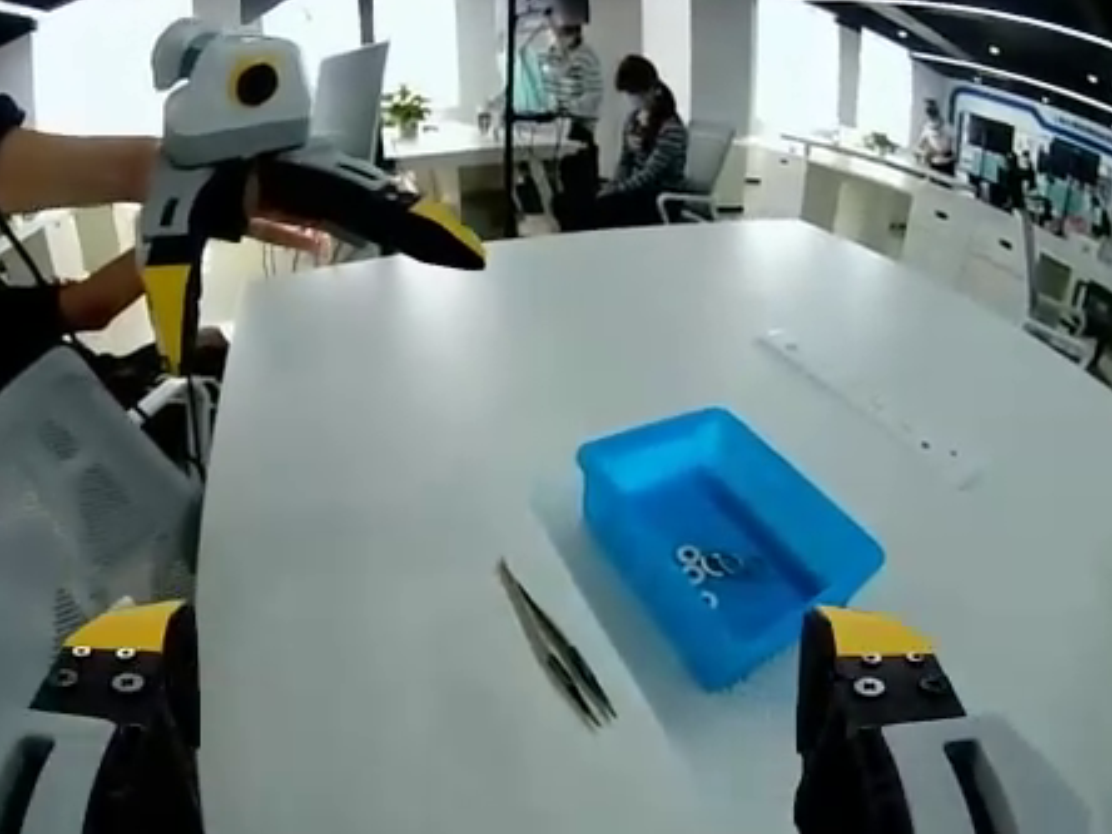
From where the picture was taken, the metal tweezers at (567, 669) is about 242 millimetres away.
